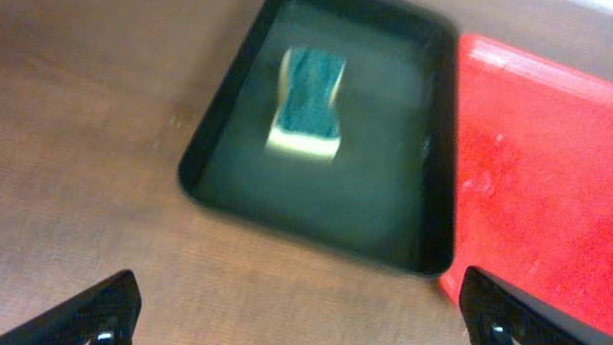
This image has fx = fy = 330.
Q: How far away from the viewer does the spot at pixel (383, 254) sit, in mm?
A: 244 mm
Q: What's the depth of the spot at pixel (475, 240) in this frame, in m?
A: 0.268 m
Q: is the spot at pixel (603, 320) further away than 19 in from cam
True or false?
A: False
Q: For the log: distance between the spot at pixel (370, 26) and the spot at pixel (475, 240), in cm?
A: 24.2 cm
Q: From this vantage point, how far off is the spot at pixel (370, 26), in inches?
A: 14.0 in
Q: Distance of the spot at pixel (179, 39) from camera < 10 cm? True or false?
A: False
